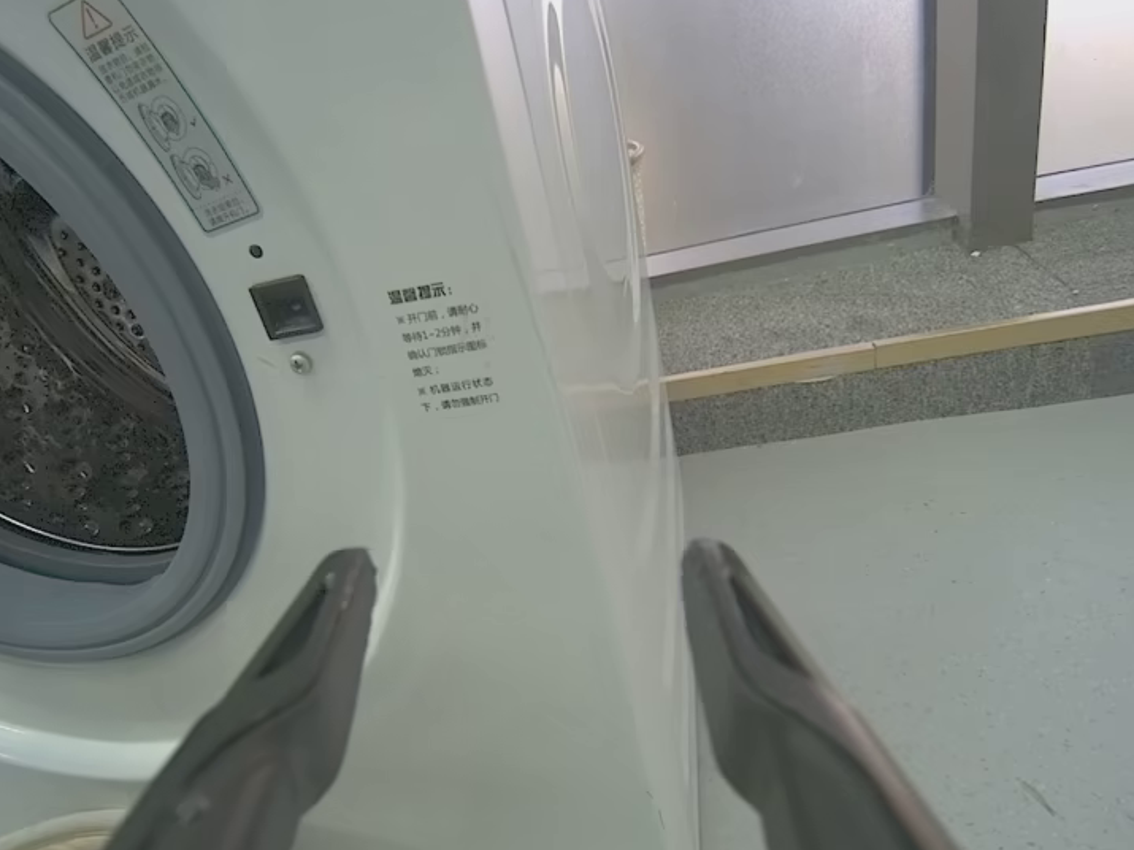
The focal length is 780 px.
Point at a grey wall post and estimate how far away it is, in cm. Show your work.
Pixel: (993, 91)
Edge pixels: (934, 68), (1042, 71)
Apparent size = √((1042 - 934)² + (71 - 68)²) = 108 px
True size ≈ 13.5 cm
Distance from the camera = focal length · true size / apparent size = 780 · 13.5 / 108 = 97.5 cm
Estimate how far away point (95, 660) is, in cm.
43.5
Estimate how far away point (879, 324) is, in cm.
97.0
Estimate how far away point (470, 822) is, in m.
0.43
